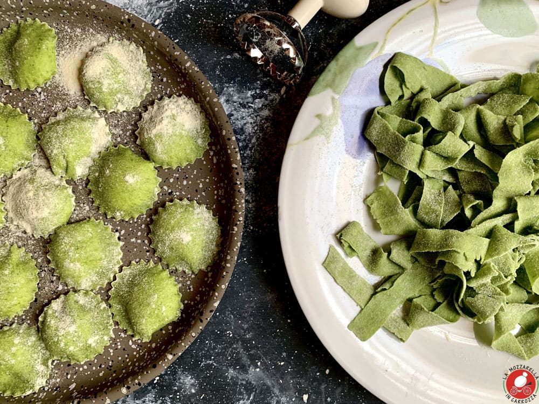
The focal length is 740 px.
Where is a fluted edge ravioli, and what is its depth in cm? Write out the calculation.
Pixel: (144, 299)
Edges: (142, 340), (147, 263)
Apparent span = sqrt((147 - 142)^2 + (340 - 263)^2) = 77 px
True span ≈ 5.3 cm
Depth = focal length * true span / apparent span = 740 * 5.3 / 77 = 50.9 cm
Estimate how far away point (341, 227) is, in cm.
50.9
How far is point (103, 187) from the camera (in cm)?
50.0
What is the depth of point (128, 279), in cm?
50.9
